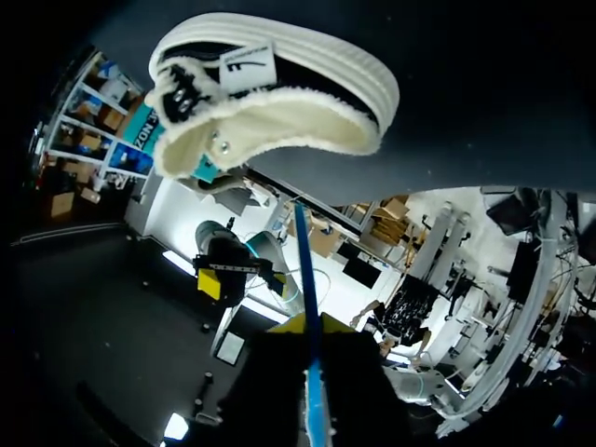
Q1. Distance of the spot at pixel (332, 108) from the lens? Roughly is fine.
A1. Looking through the camera, the spot at pixel (332, 108) is about 0.09 meters away.

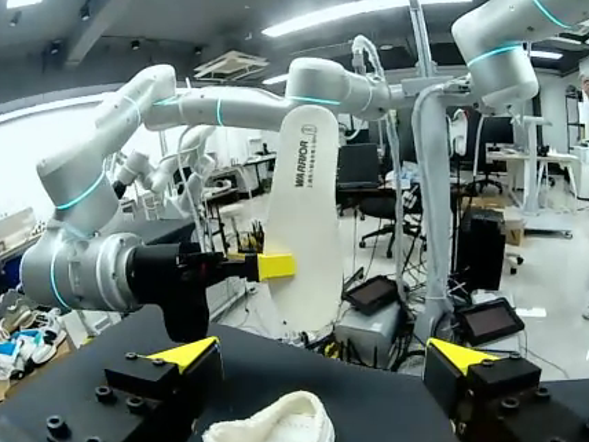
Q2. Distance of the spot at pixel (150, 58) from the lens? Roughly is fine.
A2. Looking through the camera, the spot at pixel (150, 58) is about 4.01 meters away.

